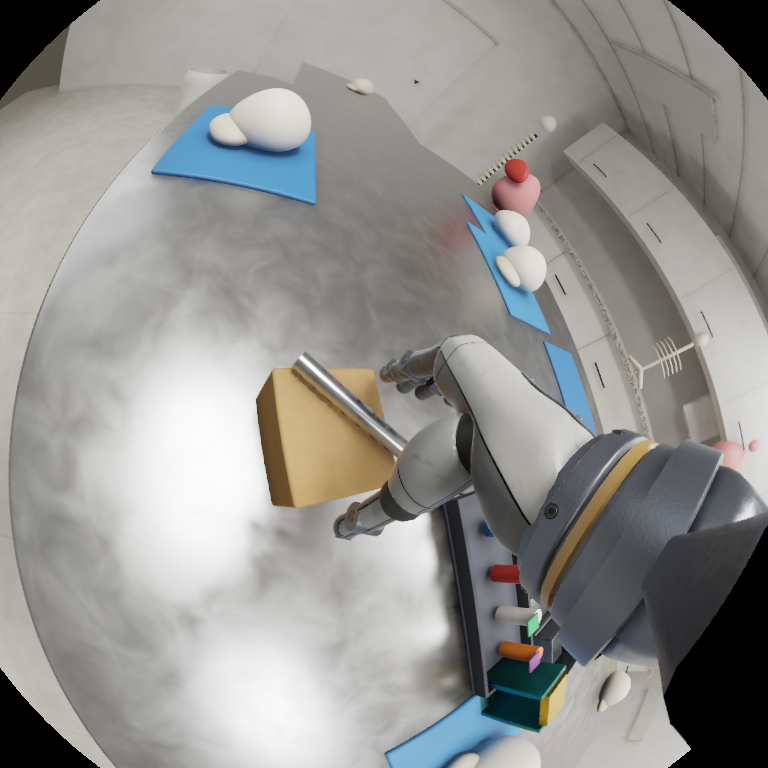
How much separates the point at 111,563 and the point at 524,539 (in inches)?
10.83

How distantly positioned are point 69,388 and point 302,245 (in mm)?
329

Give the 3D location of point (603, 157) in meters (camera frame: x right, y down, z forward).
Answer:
(2.752, -2.839, 2.034)

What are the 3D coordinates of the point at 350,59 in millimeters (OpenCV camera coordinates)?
(-361, -3500, 1646)

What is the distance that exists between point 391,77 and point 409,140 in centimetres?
261.6

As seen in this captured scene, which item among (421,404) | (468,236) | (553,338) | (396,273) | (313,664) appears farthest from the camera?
(553,338)

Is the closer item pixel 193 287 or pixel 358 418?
pixel 358 418

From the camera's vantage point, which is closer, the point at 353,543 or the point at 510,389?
the point at 510,389

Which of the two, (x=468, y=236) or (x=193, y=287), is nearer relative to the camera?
(x=193, y=287)

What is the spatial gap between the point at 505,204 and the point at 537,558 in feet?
4.990

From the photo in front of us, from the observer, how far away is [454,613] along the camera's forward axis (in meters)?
0.275

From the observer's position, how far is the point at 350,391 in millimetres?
211

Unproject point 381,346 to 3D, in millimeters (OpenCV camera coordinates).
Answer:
(-3, -48, 367)

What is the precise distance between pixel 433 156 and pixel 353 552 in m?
1.444

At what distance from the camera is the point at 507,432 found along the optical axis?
0.078m

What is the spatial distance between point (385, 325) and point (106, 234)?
15.37 inches

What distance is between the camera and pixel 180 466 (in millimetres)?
189

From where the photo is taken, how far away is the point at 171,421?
0.196 m

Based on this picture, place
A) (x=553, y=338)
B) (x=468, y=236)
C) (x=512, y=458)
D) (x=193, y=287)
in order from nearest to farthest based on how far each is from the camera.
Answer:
(x=512, y=458), (x=193, y=287), (x=468, y=236), (x=553, y=338)

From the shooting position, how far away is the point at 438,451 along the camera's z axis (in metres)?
0.097

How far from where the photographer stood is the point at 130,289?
20.0cm

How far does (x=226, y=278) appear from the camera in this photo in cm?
27.1

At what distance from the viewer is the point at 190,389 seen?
0.215 meters
